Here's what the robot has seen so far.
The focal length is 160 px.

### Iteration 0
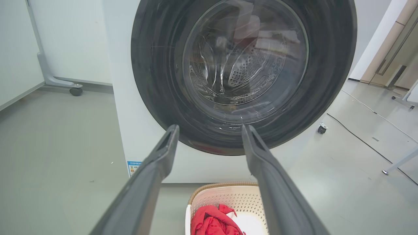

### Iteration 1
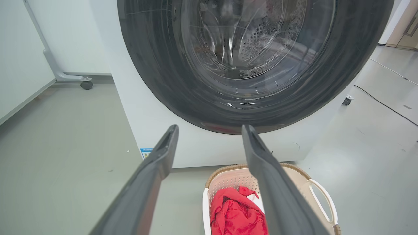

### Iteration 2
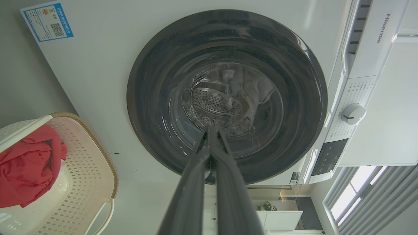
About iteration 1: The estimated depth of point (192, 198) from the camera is fifty-two centimetres.
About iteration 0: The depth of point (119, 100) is thirty-eight centimetres.
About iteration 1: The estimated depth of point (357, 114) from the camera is ninety-nine centimetres.
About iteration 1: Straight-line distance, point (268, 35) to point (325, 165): sixty centimetres.
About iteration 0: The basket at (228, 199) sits fifty-two centimetres from the camera.
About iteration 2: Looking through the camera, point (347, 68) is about thirty-three centimetres away.
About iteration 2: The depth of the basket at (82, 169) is forty-four centimetres.
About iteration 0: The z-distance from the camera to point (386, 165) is one hundred centimetres.
